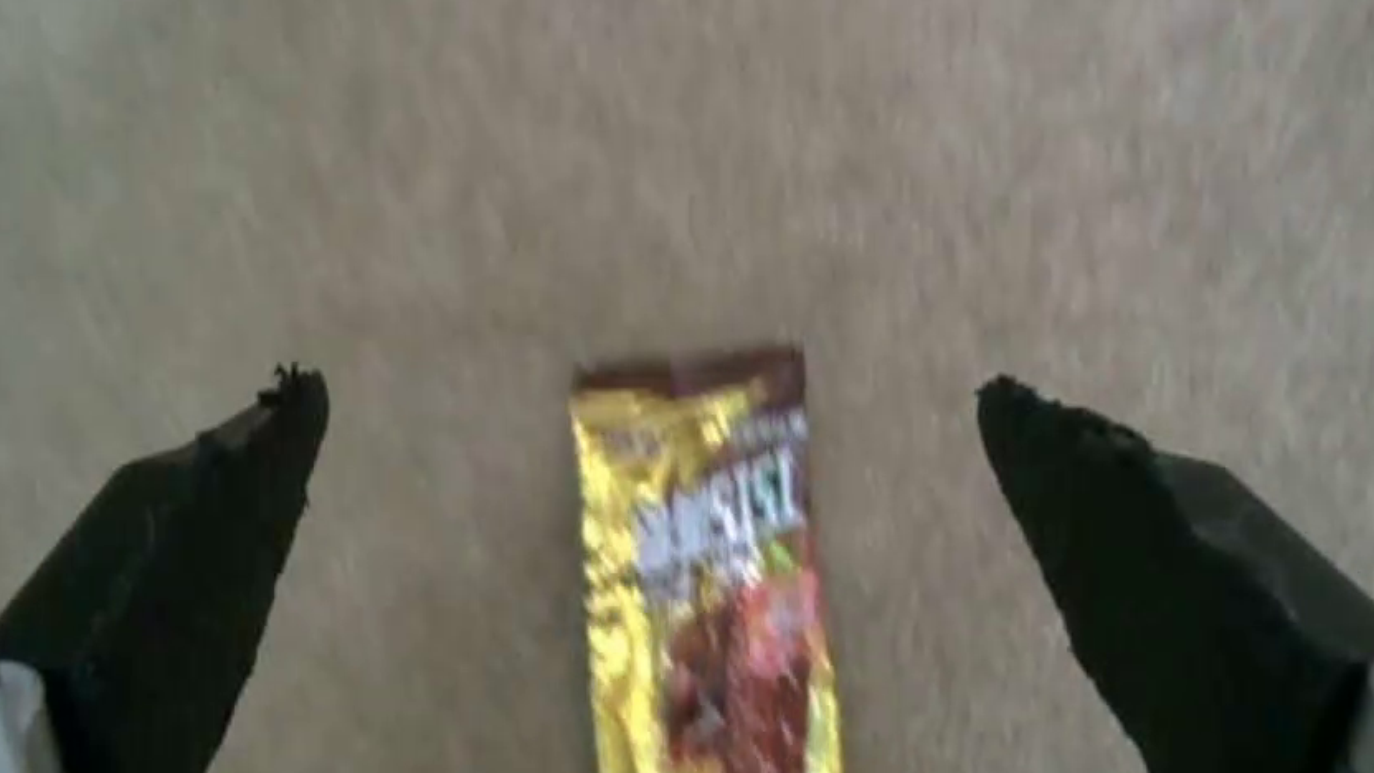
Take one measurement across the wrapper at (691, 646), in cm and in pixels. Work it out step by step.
Physical span ≈ 7.2 cm
Opposite edges: (588, 657), (825, 632)
Span in the image = √((825 − 588)² + (657 − 632)²) = 238 px
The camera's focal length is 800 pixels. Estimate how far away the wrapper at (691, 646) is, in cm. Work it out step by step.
Distance = focal length × physical span ÷ span in the image = 800 × 7.2 ÷ 238 = 24.2 cm
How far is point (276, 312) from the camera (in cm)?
25.6
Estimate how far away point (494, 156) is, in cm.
27.2
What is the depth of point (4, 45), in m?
0.269
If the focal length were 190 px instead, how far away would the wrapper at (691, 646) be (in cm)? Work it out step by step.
Distance = focal length × physical span ÷ span in the image = 190 × 7.2 ÷ 238 = 5.7 cm
